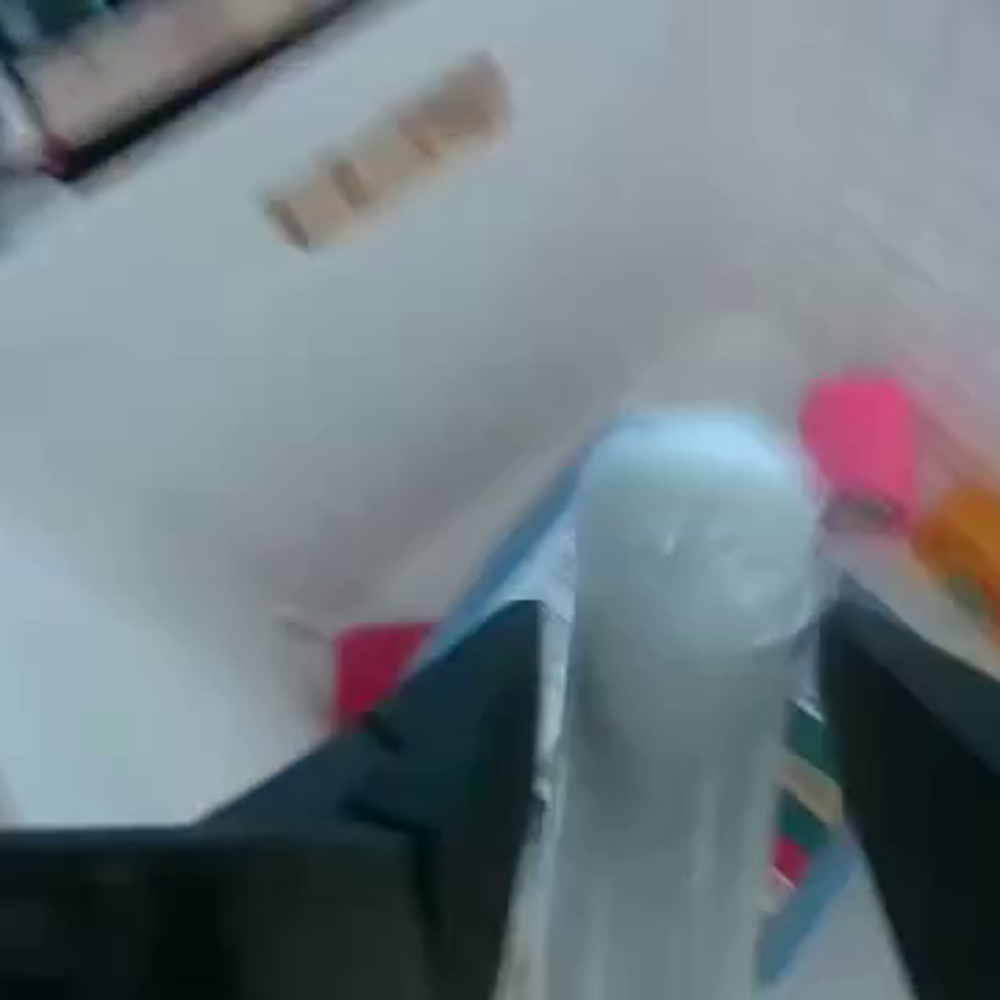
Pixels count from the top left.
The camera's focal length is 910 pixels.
(1) From the camera's view, which side of the white tube faces away from the pink roll, left or right, so a sideways reach there won't hit the pink roll?
a) right
b) left
Solution: b) left
(2) If this shot were displayed unmirrored, unlike a selfie preview, is the white tube on the right or left of the pink roll?
a) right
b) left
Solution: b) left
(3) If you rotated this photo by 180 degrees, would the white tube be the lower of the two, compared with the pink roll?
a) no
b) yes
Solution: a) no
(4) If you crop this photo a little at a time from the top edge, which of the pink roll or the white tube gets cut off first?
a) the white tube
b) the pink roll
Solution: b) the pink roll
(5) Judging sizes from this photo as if everything were the same distance away, would you overestimate or underestimate the size of the pink roll relative to the white tube?
a) overestimate
b) underestimate
Solution: b) underestimate
